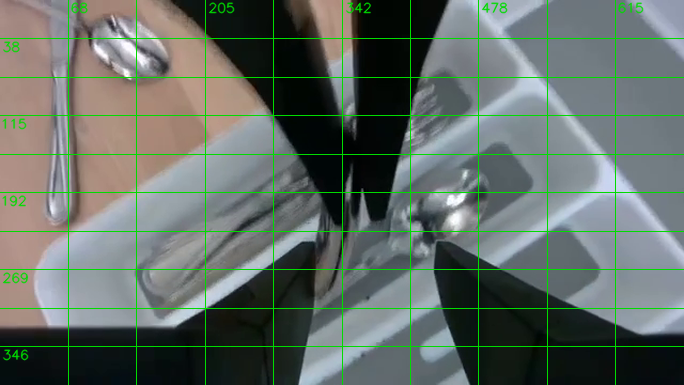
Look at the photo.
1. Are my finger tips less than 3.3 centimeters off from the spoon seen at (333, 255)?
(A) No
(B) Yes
(B) Yes
